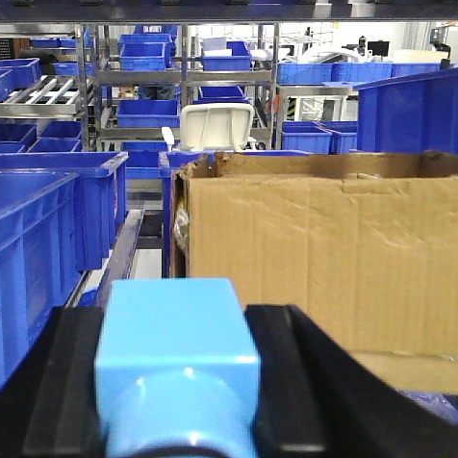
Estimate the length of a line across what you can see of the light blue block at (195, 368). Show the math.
Real size ≈ 3.1 cm
Opposite edges: (94, 368), (260, 368)
Apparent size = 260 − 94 = 166 px
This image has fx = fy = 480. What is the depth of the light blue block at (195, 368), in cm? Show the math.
Distance from the camera = focal length × real size / apparent size = 480 × 3.1 / 166 = 9.0 cm
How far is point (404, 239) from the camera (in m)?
0.41
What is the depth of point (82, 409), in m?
0.08
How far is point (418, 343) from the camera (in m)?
0.42
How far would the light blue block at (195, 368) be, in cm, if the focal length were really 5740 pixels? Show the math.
Distance from the camera = focal length × real size / apparent size = 5740 × 3.1 / 166 = 107.2 cm
